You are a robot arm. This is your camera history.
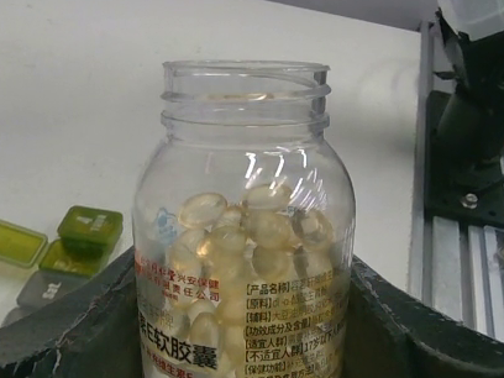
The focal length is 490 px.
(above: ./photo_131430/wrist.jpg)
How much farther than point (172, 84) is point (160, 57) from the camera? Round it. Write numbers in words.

Forty-six centimetres.

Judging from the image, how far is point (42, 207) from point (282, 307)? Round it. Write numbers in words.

Thirty-three centimetres.

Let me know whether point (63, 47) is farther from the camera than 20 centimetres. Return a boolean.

True

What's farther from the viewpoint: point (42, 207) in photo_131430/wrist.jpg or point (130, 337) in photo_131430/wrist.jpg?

Point (42, 207) in photo_131430/wrist.jpg.

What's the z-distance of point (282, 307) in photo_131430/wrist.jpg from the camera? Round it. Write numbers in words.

Ten centimetres.

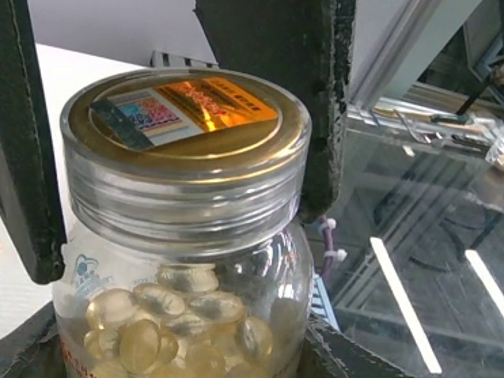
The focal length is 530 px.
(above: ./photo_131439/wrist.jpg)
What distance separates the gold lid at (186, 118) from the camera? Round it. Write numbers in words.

Eight centimetres.

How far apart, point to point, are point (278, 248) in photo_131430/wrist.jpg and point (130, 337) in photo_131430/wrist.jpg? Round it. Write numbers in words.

Four centimetres.

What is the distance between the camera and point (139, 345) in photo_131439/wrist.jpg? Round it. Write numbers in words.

Eight centimetres.

